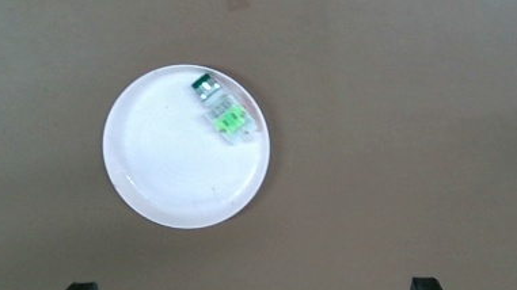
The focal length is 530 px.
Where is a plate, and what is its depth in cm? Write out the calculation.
Location: (177, 174)
Edge pixels: (103, 147), (269, 147)
Size in pixels = 269 - 103 = 166 px
Physical size ≈ 18.5 cm
Depth = focal length * physical size / size in pixels = 530 * 18.5 / 166 = 59.1 cm
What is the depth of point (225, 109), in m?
0.57
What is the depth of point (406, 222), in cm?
60.9
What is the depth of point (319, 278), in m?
0.61
